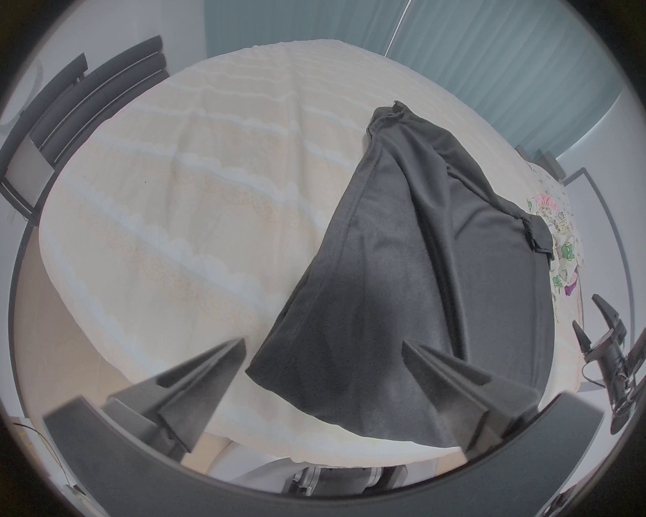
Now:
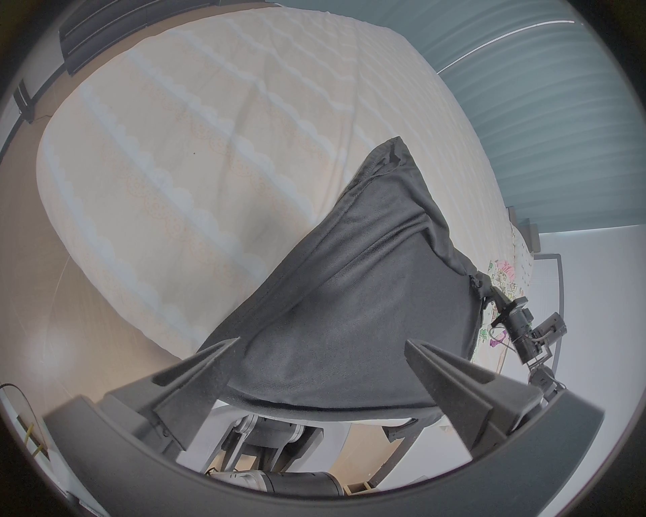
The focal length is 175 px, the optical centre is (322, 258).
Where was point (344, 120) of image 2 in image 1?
[291, 106]
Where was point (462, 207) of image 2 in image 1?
[469, 151]
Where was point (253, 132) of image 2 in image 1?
[197, 145]
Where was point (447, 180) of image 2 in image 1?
hidden
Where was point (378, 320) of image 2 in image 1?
[424, 305]
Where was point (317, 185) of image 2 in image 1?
[273, 163]
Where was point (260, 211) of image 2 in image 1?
[209, 206]
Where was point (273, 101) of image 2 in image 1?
[214, 117]
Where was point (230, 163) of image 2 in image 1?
[176, 176]
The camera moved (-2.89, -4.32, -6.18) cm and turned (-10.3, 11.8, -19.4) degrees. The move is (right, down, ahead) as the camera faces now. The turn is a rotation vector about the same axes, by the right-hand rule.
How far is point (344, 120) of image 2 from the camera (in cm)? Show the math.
Same point in image 1: (291, 106)
Lens distortion: too large to triangulate
Depth ≈ 19.4 cm
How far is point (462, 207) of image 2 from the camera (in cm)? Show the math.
Same point in image 1: (469, 151)
Lens distortion: too large to triangulate
Depth ≈ 36.1 cm
